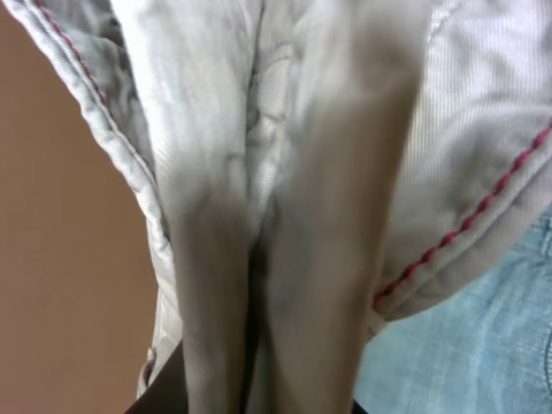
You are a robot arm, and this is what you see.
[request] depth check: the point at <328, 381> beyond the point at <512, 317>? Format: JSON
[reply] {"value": false}
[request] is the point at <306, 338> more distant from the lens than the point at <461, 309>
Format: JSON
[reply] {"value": false}
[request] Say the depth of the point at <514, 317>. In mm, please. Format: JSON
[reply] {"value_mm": 310}
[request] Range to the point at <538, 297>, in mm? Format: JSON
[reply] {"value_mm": 305}
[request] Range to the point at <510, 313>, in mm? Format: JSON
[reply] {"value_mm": 313}
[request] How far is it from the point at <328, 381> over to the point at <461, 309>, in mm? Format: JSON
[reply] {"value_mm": 308}
